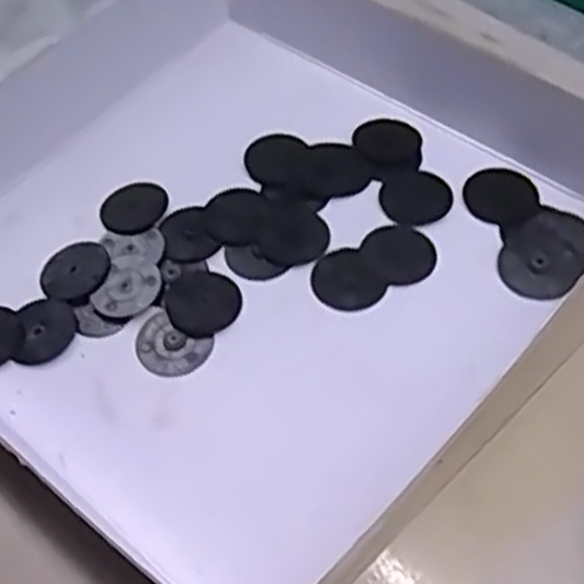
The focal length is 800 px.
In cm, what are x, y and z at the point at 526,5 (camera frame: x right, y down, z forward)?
(10.5, -12.8, 36.5)

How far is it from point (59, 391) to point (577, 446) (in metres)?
0.169

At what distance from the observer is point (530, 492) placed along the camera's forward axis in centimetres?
24.5

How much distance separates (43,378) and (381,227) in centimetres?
13.4

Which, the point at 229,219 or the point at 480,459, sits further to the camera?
the point at 229,219

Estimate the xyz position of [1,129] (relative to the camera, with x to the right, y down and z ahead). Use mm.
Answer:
(-119, -67, 321)

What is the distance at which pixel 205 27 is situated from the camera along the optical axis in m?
0.364

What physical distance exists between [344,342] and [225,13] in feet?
0.592

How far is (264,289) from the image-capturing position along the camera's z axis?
286mm

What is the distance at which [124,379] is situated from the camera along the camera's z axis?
0.270 metres

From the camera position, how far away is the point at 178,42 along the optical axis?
1.175 ft

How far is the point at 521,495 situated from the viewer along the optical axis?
0.802ft

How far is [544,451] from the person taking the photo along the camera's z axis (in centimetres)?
25.2

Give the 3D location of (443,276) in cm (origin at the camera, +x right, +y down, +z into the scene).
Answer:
(5.3, -0.5, 28.5)

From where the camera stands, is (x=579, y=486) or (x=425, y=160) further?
(x=425, y=160)

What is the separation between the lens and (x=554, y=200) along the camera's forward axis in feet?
0.985

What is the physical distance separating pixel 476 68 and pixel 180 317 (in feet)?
0.478

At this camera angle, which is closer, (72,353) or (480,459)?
(480,459)

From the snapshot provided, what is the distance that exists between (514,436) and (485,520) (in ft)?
0.096

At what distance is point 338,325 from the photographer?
27.8cm

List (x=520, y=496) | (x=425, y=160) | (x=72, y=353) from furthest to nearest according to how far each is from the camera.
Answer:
(x=425, y=160), (x=72, y=353), (x=520, y=496)

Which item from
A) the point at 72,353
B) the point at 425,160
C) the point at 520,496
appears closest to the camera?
the point at 520,496
